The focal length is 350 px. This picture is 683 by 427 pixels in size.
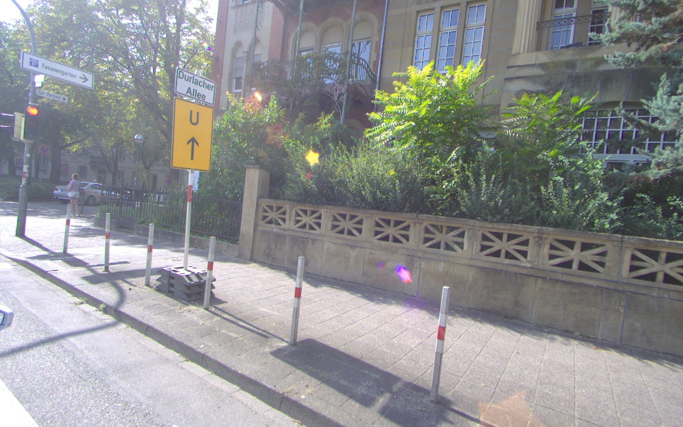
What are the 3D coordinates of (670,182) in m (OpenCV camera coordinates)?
(6.48, -0.77, 6.96)

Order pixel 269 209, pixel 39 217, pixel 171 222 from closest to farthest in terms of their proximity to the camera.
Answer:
1. pixel 269 209
2. pixel 171 222
3. pixel 39 217

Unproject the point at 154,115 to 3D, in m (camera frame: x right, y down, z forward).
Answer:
(-10.21, -5.60, 18.99)

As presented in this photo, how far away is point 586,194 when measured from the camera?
547 cm

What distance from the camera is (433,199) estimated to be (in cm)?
633

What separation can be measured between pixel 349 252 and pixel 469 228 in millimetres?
2214

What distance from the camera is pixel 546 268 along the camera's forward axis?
5071mm

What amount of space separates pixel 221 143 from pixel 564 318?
7.82m

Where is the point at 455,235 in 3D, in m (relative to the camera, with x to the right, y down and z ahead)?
(2.23, 0.24, 6.99)

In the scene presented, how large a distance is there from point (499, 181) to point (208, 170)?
4.69 metres

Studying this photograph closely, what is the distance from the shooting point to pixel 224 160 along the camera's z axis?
28.3 feet

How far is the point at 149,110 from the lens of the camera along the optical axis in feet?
65.0

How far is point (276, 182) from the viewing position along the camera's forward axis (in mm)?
8508

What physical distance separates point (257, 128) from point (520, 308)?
6392 millimetres

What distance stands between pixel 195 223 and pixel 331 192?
4229mm

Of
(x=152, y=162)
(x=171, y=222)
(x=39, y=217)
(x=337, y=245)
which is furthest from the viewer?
(x=152, y=162)

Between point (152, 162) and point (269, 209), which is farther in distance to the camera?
point (152, 162)

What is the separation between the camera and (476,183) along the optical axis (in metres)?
6.06

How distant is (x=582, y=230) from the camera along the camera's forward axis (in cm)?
497

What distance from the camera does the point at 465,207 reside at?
5760 mm

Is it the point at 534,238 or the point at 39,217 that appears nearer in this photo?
the point at 534,238

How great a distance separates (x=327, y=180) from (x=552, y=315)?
14.5 ft

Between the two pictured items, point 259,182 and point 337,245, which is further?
point 259,182
